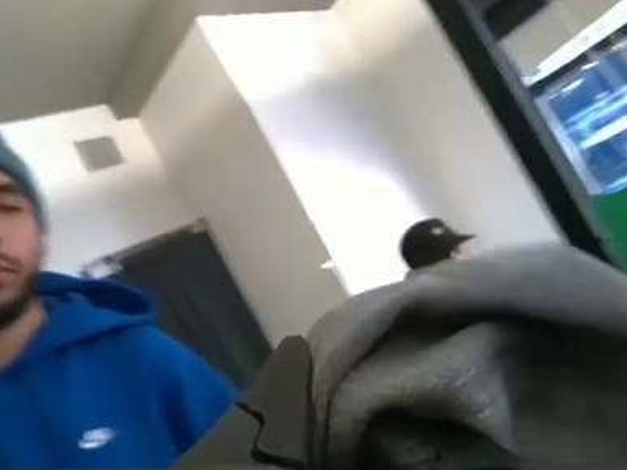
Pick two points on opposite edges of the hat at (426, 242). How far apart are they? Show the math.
Real size ≈ 17.2 cm
Endpoints: (401, 255), (452, 230)
Size in the image = √((452 - 401)² + (255 - 230)²) = 57 px
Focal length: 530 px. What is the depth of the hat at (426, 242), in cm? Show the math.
Distance from the camera = focal length × real size / size in the image = 530 × 17.2 / 57 = 159.9 cm
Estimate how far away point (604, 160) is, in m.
3.44
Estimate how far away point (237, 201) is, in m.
3.55
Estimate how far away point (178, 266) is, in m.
2.32
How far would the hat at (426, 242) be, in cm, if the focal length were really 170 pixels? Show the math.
Distance from the camera = focal length × real size / size in the image = 170 × 17.2 / 57 = 51.3 cm
